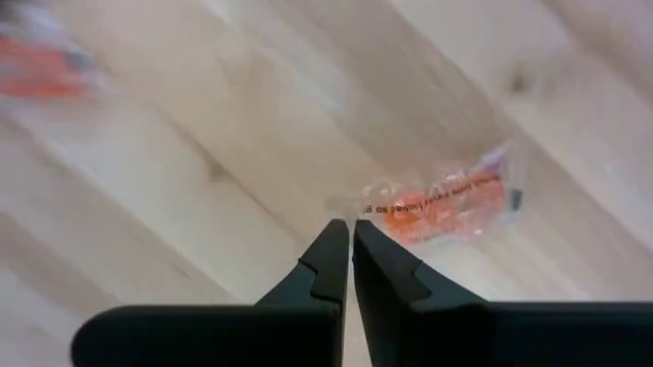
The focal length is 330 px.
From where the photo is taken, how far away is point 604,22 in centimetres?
10.9

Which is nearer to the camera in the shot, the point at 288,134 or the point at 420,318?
the point at 420,318

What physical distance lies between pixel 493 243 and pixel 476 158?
3.5 cm

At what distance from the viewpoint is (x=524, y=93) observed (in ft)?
0.382

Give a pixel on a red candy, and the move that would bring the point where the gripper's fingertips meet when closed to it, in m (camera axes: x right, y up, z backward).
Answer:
(441, 207), offset (0.035, 0.008, -0.020)

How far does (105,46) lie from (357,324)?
15.6cm

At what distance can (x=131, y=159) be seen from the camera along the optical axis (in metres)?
0.141

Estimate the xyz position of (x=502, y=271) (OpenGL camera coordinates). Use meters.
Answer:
(0.072, -0.036, -0.133)

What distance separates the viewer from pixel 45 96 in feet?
0.452

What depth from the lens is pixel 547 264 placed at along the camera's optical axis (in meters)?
0.130

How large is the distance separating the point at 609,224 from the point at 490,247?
1.70 inches

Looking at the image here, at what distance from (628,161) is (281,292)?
132mm

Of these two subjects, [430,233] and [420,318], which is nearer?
[420,318]

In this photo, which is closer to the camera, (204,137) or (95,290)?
(204,137)

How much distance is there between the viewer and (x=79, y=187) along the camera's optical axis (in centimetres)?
14.7

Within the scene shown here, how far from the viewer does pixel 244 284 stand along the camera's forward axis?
0.488 ft

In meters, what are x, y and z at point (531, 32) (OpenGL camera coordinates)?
(0.070, 0.051, -0.112)

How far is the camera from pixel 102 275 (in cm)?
15.7
